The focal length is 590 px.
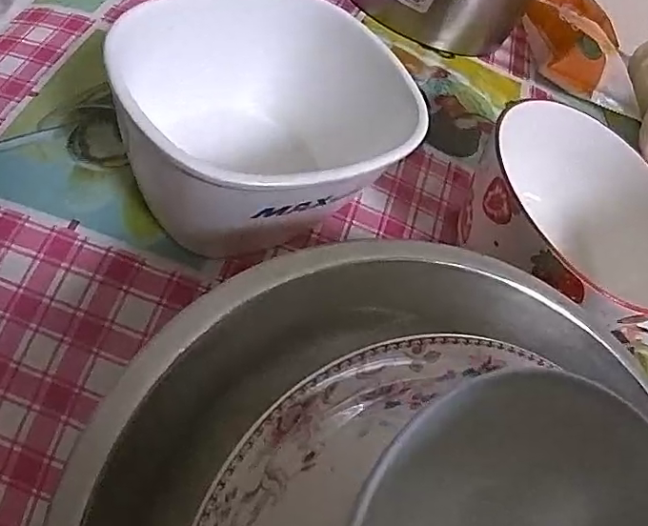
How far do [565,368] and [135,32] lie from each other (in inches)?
7.74

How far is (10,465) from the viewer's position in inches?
6.30

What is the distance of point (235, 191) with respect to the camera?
6.80 inches

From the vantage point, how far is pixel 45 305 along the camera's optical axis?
7.62 inches

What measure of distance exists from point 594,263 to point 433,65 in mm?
157

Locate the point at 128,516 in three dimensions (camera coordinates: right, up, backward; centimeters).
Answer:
(-4.2, -5.1, -10.9)

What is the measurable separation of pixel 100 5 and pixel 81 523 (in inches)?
11.13

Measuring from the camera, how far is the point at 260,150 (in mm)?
262

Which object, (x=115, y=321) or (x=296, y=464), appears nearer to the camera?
(x=296, y=464)

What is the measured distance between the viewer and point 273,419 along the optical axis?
0.435ft

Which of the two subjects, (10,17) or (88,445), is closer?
(88,445)

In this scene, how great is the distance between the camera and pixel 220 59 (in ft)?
0.800

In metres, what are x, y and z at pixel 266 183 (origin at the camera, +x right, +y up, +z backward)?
(-0.017, 0.024, -0.170)

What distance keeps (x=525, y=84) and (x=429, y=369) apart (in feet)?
0.936

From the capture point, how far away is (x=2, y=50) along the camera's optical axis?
0.836 ft

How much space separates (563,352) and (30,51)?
28.0 centimetres

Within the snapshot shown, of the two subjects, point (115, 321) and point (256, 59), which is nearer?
point (115, 321)

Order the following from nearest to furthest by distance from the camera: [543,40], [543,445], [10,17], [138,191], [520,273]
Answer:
[543,445], [520,273], [138,191], [10,17], [543,40]

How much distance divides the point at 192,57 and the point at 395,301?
0.142 m

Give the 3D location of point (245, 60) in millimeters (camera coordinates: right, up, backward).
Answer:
(-35, 92, -249)

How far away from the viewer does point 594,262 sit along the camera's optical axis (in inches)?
11.32

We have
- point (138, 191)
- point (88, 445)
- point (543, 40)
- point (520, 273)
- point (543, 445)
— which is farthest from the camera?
point (543, 40)

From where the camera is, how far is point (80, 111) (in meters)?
0.246
